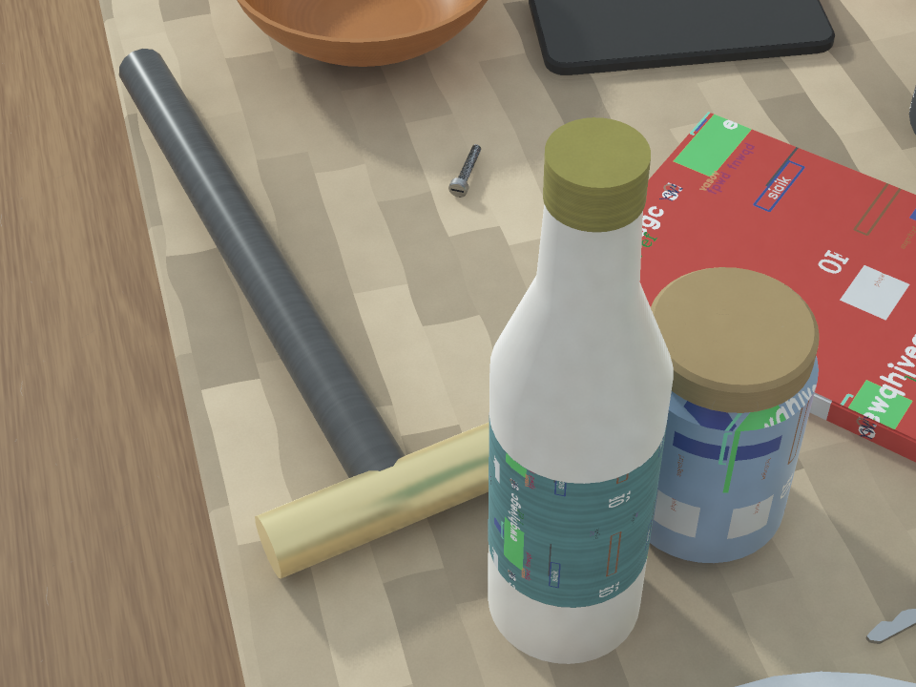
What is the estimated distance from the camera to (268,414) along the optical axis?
2.194 feet

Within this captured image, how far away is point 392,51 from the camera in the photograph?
784mm

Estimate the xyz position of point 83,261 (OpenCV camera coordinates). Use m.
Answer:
(-0.422, -0.092, 1.729)

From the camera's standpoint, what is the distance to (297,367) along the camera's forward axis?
66.0 centimetres

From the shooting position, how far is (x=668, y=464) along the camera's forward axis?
1.878 feet

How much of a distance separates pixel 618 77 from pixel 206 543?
80.2cm

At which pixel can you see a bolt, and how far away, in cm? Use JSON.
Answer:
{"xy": [461, 182], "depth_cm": 75.3}

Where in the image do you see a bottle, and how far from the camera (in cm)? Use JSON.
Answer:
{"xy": [578, 409], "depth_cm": 47.7}

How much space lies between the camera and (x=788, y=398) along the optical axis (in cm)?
54.5

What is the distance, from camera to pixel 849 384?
2.167 feet

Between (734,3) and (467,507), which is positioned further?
(734,3)

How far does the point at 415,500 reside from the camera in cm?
61.2

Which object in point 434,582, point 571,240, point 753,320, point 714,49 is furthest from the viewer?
point 714,49

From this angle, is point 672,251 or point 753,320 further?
point 672,251

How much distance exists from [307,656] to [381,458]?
0.084m

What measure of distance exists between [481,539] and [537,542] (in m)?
0.096

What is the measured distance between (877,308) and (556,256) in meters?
0.289

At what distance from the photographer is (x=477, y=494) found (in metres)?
0.627

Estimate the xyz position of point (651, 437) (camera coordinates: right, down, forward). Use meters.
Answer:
(0.063, 0.030, 0.497)
